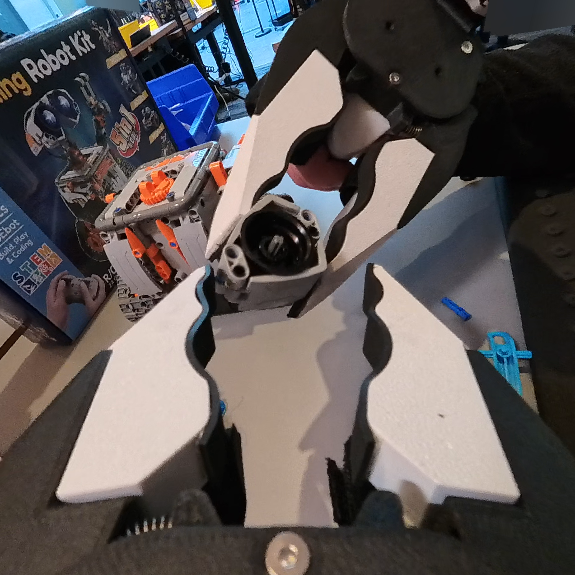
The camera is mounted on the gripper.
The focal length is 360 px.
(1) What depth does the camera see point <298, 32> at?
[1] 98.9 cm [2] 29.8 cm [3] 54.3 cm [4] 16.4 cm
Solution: 4
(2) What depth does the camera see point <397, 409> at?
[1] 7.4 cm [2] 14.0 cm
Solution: 1
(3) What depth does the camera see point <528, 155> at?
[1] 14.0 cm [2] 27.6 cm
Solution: 2
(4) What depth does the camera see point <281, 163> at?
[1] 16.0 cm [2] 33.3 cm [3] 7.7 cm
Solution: 1
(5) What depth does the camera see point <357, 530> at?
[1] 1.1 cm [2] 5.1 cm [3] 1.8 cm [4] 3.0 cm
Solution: 2
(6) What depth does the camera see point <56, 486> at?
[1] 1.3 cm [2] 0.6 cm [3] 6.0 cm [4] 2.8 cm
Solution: 3
